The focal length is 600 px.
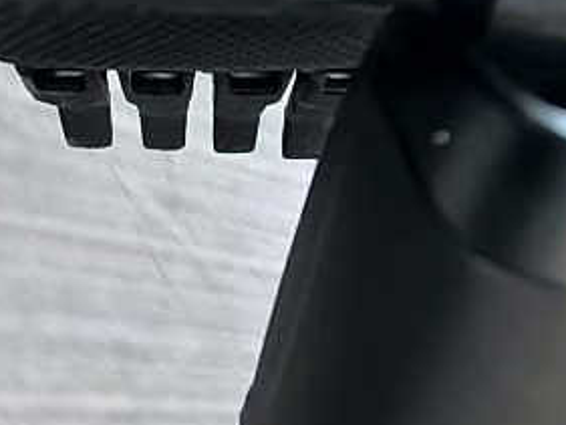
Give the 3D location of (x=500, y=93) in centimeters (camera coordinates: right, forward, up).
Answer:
(1.5, 4.4, 0.8)

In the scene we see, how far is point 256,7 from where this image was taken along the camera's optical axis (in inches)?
2.12

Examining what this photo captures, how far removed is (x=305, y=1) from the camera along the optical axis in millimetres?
54

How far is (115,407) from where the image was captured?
2.188 ft

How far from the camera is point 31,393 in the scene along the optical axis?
600 millimetres

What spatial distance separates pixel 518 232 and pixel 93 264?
2.234ft

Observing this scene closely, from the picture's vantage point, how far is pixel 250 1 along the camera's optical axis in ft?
0.17

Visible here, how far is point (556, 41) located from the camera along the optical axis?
4.8 cm

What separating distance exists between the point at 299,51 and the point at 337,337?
0.04m

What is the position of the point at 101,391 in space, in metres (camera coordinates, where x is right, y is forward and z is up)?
(-0.207, 0.657, -0.205)

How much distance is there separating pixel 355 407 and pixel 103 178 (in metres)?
0.70

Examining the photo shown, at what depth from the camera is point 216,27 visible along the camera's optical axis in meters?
0.07

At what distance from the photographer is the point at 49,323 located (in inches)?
24.67

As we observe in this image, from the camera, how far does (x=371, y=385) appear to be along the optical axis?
0.05 meters

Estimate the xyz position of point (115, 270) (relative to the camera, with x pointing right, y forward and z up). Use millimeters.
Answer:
(-201, 700, -69)

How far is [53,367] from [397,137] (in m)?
0.65
